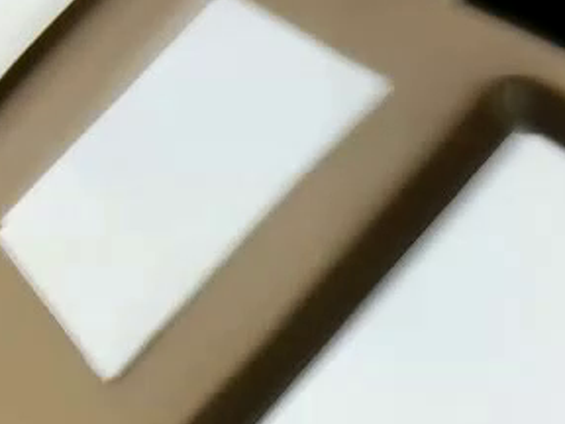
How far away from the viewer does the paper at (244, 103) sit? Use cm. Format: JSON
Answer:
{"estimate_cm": 54.8}
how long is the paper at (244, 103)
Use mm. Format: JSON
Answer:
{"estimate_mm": 299}
